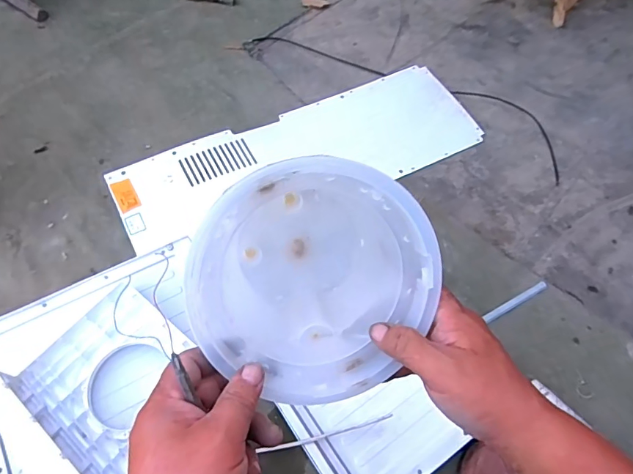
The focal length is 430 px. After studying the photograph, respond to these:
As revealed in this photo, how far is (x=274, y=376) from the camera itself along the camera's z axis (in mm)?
319

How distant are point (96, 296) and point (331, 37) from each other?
89.0cm

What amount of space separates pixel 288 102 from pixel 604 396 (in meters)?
0.90

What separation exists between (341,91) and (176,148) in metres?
0.45

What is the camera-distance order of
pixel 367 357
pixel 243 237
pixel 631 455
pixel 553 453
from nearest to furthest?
pixel 553 453
pixel 367 357
pixel 243 237
pixel 631 455

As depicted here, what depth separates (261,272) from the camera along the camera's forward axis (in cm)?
40.2

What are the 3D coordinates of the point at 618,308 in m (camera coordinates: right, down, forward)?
(0.602, 0.143, 0.877)

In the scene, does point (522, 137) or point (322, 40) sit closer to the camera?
point (522, 137)

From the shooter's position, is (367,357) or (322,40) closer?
(367,357)

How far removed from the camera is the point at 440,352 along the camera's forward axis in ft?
0.93

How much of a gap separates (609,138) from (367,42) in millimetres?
663

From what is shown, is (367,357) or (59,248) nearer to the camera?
(367,357)

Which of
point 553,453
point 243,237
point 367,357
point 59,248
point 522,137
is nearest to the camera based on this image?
point 553,453

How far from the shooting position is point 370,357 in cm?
32.9

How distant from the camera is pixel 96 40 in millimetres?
1095

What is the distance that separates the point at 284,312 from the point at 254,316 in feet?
0.10

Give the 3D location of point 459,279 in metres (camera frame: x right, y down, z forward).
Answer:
(0.280, 0.085, 0.857)

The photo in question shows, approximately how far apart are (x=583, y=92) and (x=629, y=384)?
74.0 centimetres

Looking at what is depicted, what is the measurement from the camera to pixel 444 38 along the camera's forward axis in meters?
1.23

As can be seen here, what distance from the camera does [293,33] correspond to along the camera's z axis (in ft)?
3.89

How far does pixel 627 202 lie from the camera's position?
0.99 metres

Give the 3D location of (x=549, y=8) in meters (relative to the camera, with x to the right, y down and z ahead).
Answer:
(0.682, -0.670, 1.311)

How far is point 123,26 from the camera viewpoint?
44.44 inches
